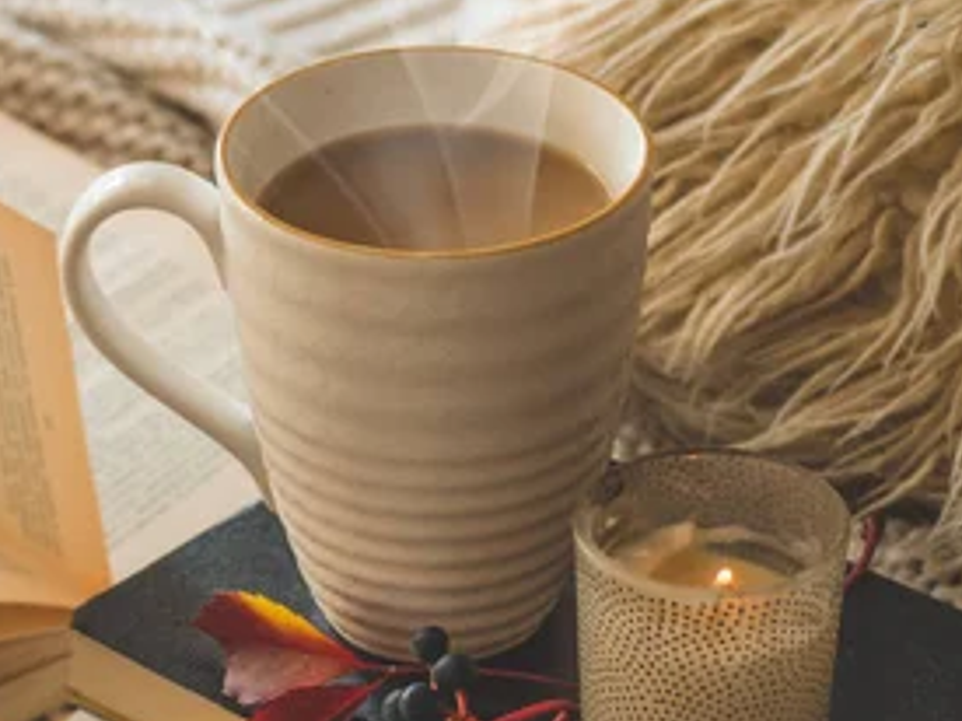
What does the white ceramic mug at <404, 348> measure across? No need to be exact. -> 0.11 meters.
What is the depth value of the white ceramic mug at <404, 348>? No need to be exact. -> 0.62 meters.
